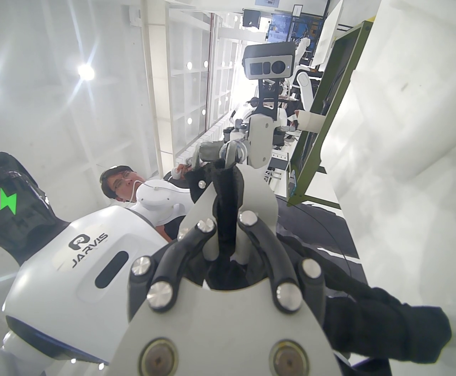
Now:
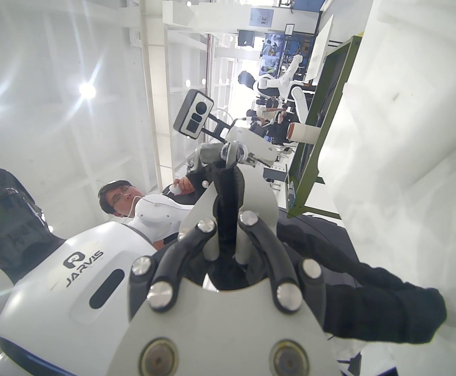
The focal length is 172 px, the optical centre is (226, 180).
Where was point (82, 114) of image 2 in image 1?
[81, 96]
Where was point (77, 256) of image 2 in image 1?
[82, 238]
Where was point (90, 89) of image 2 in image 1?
[89, 71]
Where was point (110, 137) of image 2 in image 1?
[110, 121]
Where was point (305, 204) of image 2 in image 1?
[306, 193]
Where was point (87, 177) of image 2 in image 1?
[87, 161]
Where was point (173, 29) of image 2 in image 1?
[175, 8]
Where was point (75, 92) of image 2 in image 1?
[74, 74]
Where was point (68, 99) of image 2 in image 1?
[67, 81]
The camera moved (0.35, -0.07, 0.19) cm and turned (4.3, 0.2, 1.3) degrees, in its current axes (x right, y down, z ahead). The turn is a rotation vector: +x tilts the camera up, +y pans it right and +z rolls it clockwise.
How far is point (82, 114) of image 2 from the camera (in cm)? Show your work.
Match in image 1: (81, 96)
Lens distortion: too large to triangulate
Depth ≈ 305.3 cm
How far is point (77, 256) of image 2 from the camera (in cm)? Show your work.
Match in image 1: (82, 238)
Lens distortion: too large to triangulate
Depth ≈ 29.9 cm
